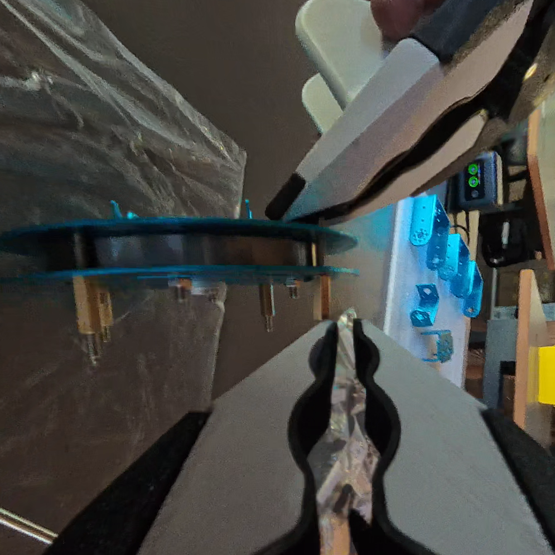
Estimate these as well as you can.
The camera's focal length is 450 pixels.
Work out how far the surface at (40, 216) is from the camera's viewpoint. Report lengths in m. A rough figure will do. Leave out the unit. -> 0.20
Determine whether the surface at (384, 287) or the surface at (360, 508) is closer to the camera. -> surface at (360, 508)
In this picture, how far from the camera is the surface at (428, 317), in m? A rough figure will do. Leave out the unit. -> 0.48
